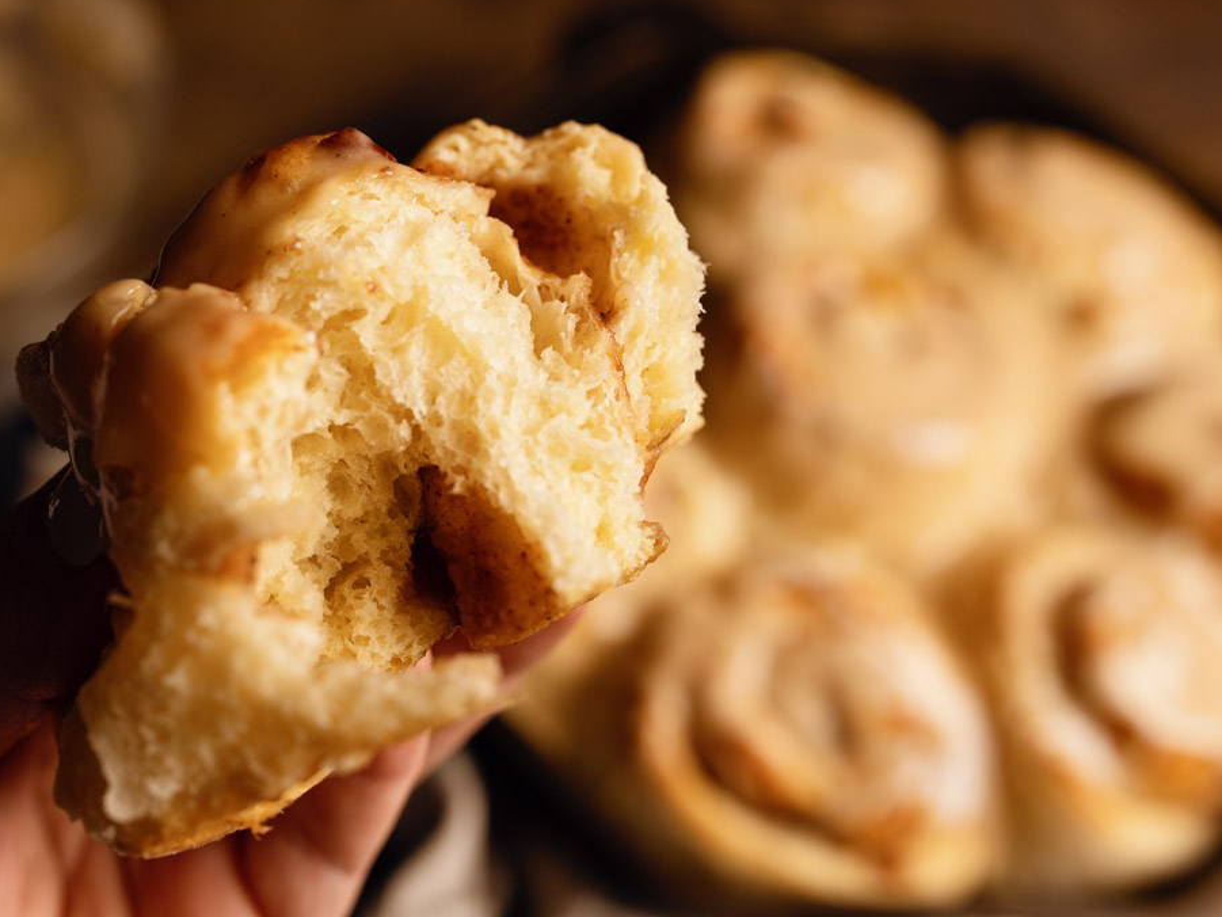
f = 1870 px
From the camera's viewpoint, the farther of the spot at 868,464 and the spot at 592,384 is the spot at 868,464.
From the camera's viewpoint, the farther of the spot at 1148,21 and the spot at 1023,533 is the spot at 1148,21.
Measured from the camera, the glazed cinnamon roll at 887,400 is 39.6 centimeters away.
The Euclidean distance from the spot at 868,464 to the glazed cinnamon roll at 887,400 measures 1.4 centimeters.
